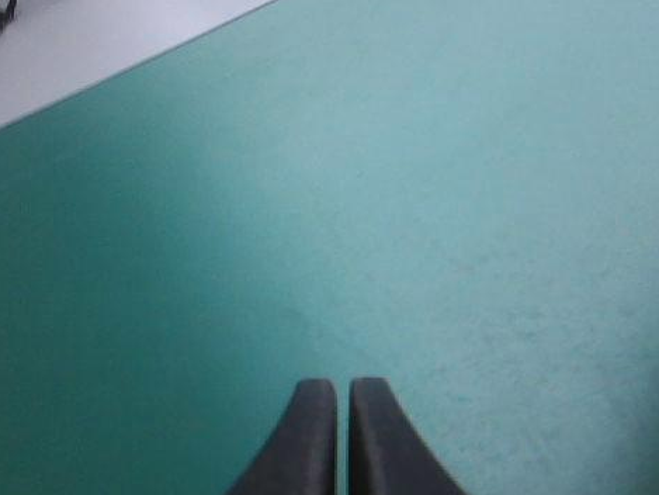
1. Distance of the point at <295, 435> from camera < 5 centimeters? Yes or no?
No.
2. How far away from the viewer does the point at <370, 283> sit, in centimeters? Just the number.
42.1
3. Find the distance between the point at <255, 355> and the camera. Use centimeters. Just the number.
41.4
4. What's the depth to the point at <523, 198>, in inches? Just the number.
16.8
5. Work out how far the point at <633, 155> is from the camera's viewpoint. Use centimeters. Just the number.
42.7
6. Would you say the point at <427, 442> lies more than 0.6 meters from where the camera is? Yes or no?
No.
